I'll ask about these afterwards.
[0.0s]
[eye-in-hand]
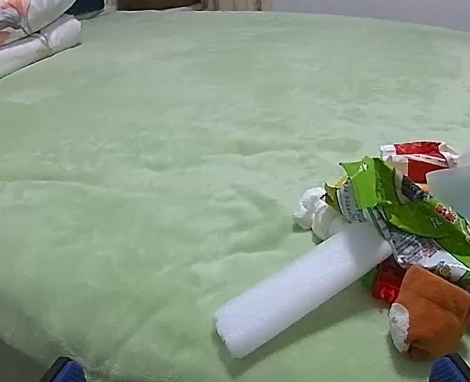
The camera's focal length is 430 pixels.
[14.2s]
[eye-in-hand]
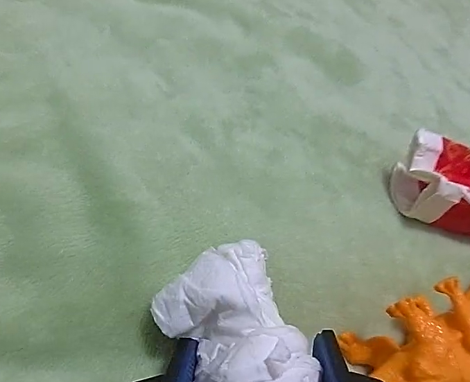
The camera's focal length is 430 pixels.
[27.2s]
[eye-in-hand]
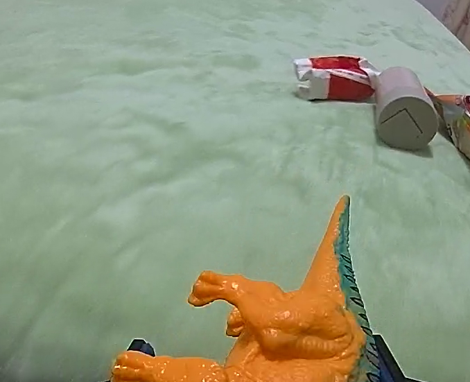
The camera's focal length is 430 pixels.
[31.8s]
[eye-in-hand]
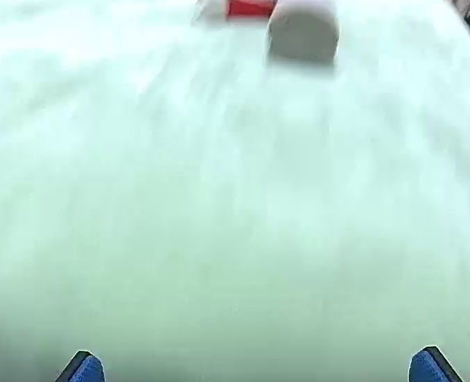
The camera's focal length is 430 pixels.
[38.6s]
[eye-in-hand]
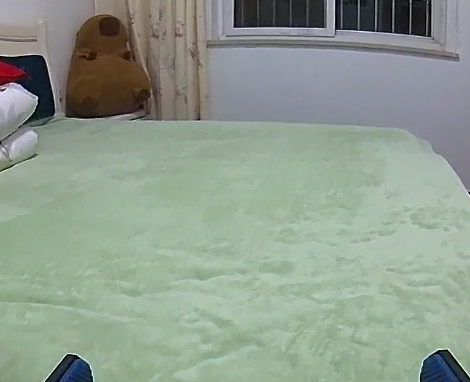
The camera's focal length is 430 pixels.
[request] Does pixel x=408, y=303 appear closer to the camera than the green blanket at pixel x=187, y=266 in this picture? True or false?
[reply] true
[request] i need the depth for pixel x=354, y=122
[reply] 244.3 cm
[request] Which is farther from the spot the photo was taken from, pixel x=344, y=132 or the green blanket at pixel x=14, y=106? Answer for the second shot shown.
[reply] pixel x=344, y=132
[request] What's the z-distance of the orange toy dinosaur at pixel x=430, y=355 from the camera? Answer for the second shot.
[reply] 12.3 cm
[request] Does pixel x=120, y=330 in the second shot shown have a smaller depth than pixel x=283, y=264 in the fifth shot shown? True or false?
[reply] true
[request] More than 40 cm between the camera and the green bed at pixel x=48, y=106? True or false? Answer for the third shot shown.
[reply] false
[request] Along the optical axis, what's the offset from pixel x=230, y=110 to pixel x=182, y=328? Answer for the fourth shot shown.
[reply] -8.7 cm
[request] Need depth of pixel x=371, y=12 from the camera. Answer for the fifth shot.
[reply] 246.0 cm
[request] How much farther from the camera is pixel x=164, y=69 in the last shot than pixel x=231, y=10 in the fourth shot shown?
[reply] 227.8 cm
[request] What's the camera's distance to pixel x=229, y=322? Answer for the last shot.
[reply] 47.4 cm
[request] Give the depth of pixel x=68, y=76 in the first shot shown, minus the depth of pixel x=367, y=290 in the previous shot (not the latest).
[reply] 78.3 cm
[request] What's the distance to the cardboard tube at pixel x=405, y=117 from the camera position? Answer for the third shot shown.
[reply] 30.4 cm
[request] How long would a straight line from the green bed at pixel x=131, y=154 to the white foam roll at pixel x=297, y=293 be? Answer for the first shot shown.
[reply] 31.7 cm
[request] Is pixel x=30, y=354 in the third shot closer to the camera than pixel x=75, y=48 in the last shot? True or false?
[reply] true
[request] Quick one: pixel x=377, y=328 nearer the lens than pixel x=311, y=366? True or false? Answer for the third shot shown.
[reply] false
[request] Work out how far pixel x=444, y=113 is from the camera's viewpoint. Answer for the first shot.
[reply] 59.9 cm
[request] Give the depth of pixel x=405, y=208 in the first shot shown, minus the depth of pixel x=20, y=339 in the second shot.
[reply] 15.7 cm
